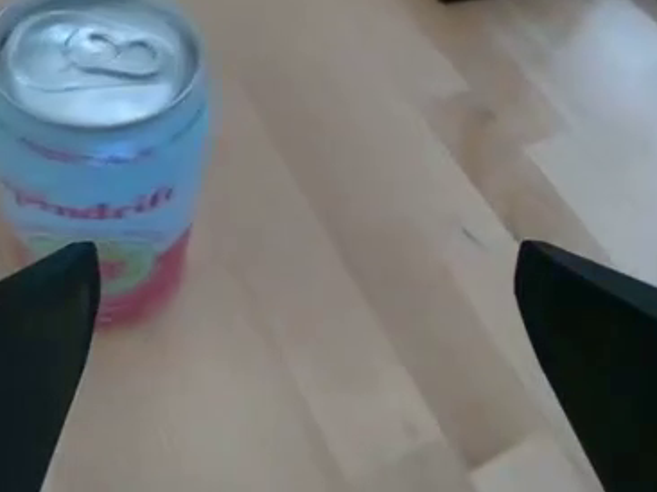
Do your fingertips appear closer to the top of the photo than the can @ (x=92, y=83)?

No

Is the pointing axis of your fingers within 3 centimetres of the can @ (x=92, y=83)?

No

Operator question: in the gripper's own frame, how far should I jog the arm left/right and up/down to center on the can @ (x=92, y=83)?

Left 5.4 centimetres / up 2.4 centimetres

